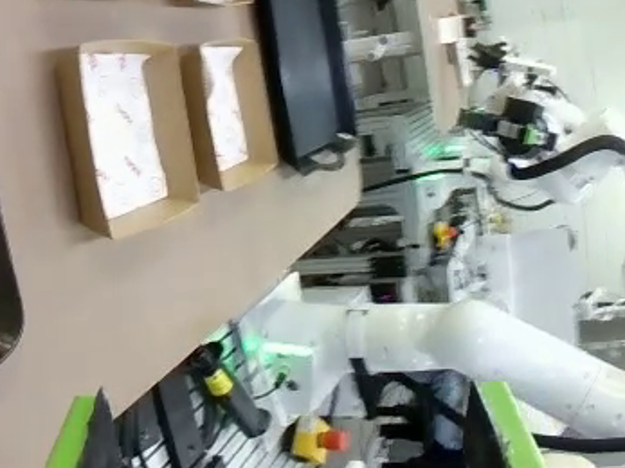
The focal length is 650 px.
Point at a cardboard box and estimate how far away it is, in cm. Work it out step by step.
Position in the image: (164, 63)
Edge pixels: (114, 40), (143, 228)
Apparent span = √((143 − 114)² + (228 − 40)²) = 190 px
Actual span ≈ 15.5 cm
Depth = focal length × actual span ÷ apparent span = 650 × 15.5 ÷ 190 = 53.0 cm
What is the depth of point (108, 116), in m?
0.504
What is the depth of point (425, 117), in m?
2.517
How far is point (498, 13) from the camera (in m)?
4.313
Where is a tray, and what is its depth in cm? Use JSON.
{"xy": [296, 4], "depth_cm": 91.0}
